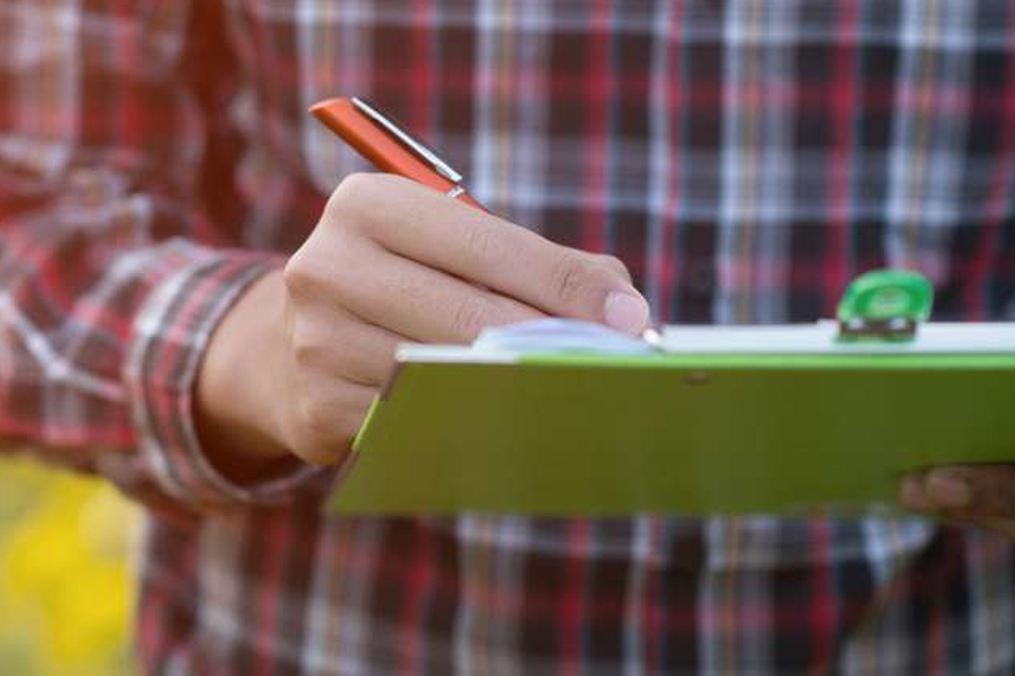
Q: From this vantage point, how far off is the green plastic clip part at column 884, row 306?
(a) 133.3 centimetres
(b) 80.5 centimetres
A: b
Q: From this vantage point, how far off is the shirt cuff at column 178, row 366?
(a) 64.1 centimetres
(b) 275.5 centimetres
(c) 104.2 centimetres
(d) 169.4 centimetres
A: c
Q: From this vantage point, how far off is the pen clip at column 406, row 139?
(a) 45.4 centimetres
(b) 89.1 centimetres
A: b
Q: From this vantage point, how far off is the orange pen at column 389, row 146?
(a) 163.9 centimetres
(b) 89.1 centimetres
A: b
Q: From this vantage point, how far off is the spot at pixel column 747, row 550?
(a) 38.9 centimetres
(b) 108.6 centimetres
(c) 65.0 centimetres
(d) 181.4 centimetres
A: b
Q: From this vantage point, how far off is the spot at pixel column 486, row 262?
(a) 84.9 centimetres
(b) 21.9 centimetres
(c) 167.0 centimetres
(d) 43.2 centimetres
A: a
